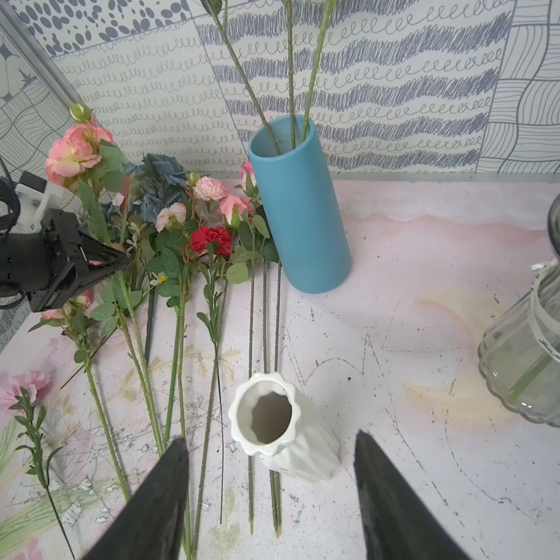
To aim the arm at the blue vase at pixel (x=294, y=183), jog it one inch right and one inch up.
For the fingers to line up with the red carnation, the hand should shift three inches left.
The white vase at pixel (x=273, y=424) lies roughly six inches from the fingertips.
